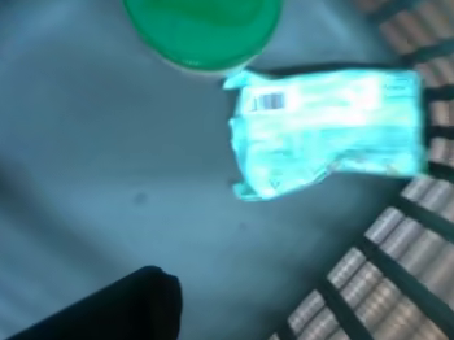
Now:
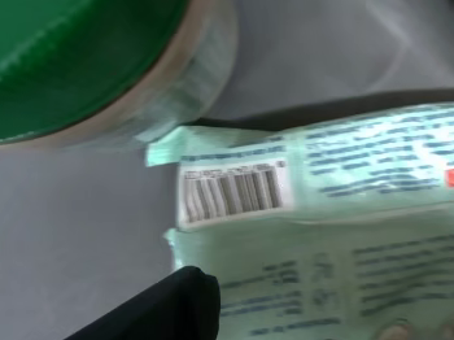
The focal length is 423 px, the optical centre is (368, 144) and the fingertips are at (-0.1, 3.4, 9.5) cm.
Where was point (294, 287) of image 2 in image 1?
[291, 143]
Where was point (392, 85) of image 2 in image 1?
[336, 58]
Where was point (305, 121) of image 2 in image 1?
[298, 72]
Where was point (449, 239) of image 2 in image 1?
[359, 127]
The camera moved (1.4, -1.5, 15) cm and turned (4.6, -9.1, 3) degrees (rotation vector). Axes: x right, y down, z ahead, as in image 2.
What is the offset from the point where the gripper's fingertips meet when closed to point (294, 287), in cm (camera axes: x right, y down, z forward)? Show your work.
In image 1: (291, 143)
Lens distortion: small
Without the rotation = (291, 143) rotated by (-4.6, 9.1, -3) degrees = (360, 179)
Shift in y = 179 - 287 = -108 px
Pixels from centre = 179 - 144 = 35 px
Depth = (focal length * move down - pixels from centre * move ahead) / shift = (423 * (-1.5) - 35 * 15) / (-108) = (-634.5 - 525) / (-108) = -1159.5 / (-108) = 10.7 cm
Right of the camera = (x - centre x) * depth / focal length = (294 - 368) * 10.7 / 423 = -1.9 cm
Down from the camera = (y - centre y) * depth / focal length = (287 - 144) * 10.7 / 423 = 3.6 cm
From the fingertips = (right, down, depth) - fingertips = (-1.9, 3.6, 10.7) - (-0.1, 3.4, 9.5) = (-1.8, 0.2, 1.2) cm
If I closed now, would that point be between the fingertips? maybe
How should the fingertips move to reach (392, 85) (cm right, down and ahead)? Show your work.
In image 1: (336, 58)
Lens distortion: small
Without the rotation = (336, 58) rotated by (-4.6, 9.1, -3) degrees = (400, 93)
Shift in x = 400 - 392 = 8 px, too small to triangulate
Depth: about 13.2 cm
Right of the camera = (x - centre x) * depth / focal length = (392 - 368) * 13.2 / 423 = 0.7 cm
Down from the camera = (y - centre y) * depth / focal length = (85 - 144) * 13.2 / 423 = -1.8 cm
From the fingertips = (right, down, depth) - fingertips = (0.7, -1.8, 13.2) - (-0.1, 3.4, 9.5) = (0.8, -5.2, 3.7) cm
If I closed now, would that point be between the fingertips? no
